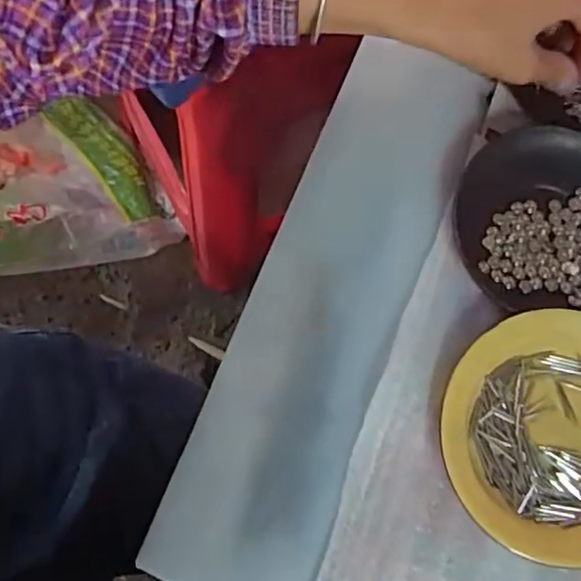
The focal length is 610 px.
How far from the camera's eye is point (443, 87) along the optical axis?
1.230 feet

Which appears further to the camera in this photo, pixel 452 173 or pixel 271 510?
pixel 452 173

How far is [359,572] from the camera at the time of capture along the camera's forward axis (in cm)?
31.9

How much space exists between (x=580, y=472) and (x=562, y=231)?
14.1 centimetres

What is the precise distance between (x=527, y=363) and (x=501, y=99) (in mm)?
167

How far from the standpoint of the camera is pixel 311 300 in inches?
13.55

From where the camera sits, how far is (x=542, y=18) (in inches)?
12.72

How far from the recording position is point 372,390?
1.089 ft

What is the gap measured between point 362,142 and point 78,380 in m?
0.261

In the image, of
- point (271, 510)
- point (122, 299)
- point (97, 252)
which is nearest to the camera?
point (271, 510)

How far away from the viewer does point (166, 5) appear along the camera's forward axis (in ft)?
1.055

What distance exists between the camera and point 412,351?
1.114ft

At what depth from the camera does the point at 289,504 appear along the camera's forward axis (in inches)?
12.52

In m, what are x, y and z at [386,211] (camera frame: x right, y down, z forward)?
(0.057, -0.046, 0.361)

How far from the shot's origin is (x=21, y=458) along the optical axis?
1.378 feet

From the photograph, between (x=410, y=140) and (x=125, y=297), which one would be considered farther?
(x=125, y=297)

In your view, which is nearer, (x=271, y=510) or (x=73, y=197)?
(x=271, y=510)

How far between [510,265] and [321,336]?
120mm

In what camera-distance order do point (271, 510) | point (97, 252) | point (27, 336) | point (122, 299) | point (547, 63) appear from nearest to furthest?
point (271, 510) → point (547, 63) → point (27, 336) → point (97, 252) → point (122, 299)

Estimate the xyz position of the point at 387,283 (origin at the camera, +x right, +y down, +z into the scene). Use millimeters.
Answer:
(56, -4, 348)

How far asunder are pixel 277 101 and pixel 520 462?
414 mm

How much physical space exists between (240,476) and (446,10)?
270 millimetres

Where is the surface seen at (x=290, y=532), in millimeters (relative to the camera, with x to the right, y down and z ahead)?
(0, 125, 313)
